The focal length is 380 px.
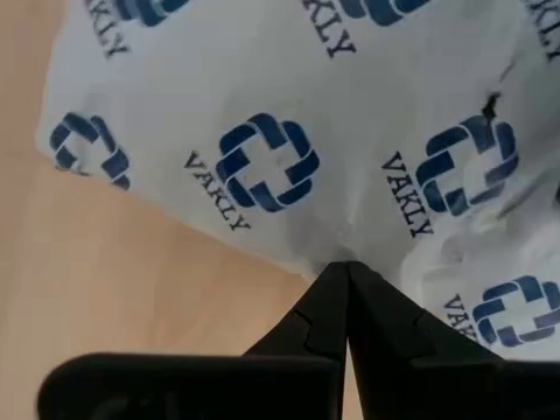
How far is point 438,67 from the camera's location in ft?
0.326

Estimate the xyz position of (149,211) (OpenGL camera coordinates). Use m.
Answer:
(-0.044, -0.001, -0.129)

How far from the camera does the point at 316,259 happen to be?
115mm

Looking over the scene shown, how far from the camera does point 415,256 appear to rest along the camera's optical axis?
10.8 cm

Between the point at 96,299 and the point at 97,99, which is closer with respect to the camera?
the point at 97,99

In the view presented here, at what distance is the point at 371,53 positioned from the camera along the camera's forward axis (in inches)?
3.97

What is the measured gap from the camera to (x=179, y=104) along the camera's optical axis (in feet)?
0.349

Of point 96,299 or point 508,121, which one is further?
point 96,299

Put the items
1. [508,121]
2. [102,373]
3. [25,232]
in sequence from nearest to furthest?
[102,373], [508,121], [25,232]

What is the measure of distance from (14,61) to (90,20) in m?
0.038

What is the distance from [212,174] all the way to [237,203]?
1.1 centimetres

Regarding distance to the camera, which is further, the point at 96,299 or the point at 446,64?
the point at 96,299

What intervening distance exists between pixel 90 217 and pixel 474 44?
127mm

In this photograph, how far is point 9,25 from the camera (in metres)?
0.120

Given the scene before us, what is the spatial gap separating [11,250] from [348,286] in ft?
0.366

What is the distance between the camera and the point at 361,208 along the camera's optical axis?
4.22 inches

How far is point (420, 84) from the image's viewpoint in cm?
10.0

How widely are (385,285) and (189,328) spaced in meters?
0.077

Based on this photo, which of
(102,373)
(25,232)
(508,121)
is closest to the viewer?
(102,373)

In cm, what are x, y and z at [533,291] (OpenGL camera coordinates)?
(7.5, -2.4, -10.7)

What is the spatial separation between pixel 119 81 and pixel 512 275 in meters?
0.125

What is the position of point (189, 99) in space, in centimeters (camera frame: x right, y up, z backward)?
(-2.5, 3.0, -10.6)

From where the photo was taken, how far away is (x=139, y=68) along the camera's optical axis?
104 millimetres
